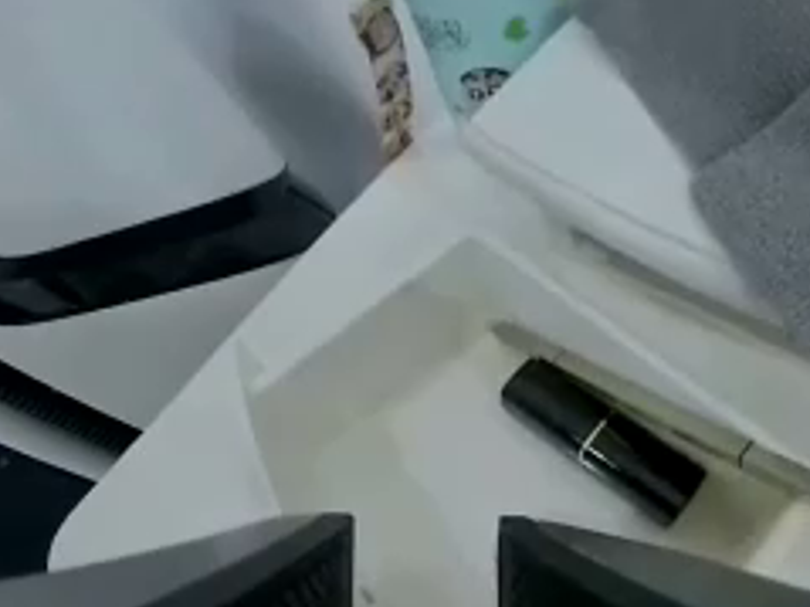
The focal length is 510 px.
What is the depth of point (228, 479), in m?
0.232
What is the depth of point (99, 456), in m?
0.406
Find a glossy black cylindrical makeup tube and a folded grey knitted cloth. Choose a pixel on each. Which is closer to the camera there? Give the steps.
Glossy black cylindrical makeup tube: pixel (601, 439), depth ≈ 16.1 cm
Folded grey knitted cloth: pixel (801, 100), depth ≈ 10.7 cm
Depths: 10.7 < 16.1
Closer: folded grey knitted cloth
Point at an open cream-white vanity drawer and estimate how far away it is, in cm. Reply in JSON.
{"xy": [360, 334], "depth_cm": 18.3}
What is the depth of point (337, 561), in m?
0.100
